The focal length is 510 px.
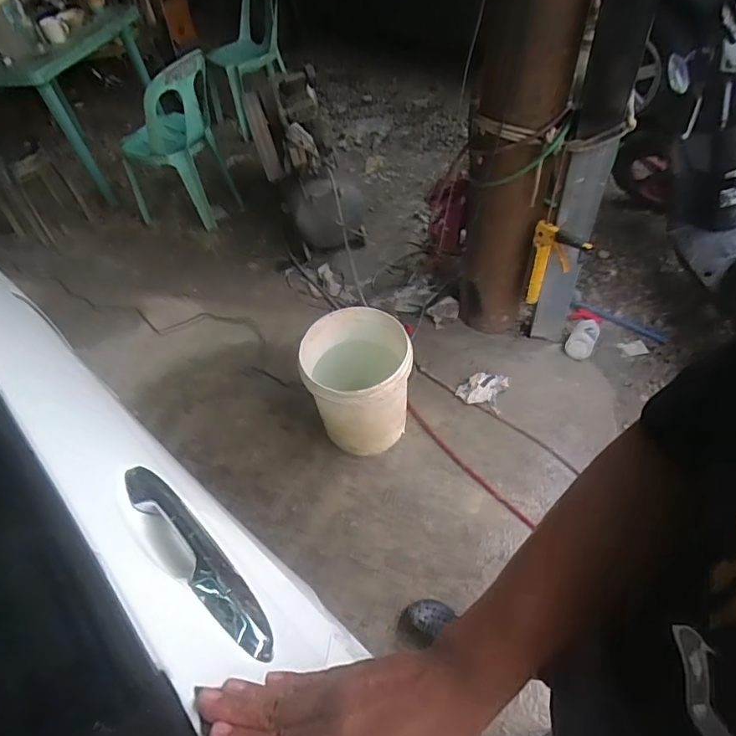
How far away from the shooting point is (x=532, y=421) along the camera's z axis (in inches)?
64.58

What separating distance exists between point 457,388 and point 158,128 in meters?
1.816

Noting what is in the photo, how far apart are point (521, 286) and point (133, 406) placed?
4.686ft

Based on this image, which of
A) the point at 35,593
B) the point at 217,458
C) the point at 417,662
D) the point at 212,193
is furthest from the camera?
the point at 212,193

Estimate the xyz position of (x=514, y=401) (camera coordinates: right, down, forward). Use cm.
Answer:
(48.4, 11.1, 168.2)

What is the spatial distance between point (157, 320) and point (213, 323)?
253mm

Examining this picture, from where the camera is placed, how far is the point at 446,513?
4.828 ft

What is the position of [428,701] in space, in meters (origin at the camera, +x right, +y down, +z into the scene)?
(0.037, 0.203, 0.307)

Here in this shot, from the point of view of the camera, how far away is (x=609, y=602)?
0.350 m

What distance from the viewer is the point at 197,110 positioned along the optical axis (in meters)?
2.241

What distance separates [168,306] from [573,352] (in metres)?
1.607

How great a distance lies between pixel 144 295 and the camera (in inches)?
86.29

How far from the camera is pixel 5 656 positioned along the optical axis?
29.4 cm

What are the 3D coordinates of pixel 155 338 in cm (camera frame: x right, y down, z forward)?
(-85.2, -11.7, 201.8)

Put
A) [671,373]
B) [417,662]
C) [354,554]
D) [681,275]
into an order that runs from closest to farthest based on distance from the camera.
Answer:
[417,662]
[354,554]
[671,373]
[681,275]

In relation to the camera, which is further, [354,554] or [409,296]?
[409,296]

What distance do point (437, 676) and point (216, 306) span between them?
1916mm

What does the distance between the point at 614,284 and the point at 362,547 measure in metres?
1.517

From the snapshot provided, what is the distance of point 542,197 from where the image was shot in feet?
4.981

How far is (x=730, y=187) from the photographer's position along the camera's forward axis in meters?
1.769

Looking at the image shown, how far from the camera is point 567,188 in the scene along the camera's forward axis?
1.353 m

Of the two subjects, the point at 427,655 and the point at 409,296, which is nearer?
the point at 427,655

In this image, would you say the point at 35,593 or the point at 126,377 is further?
the point at 126,377
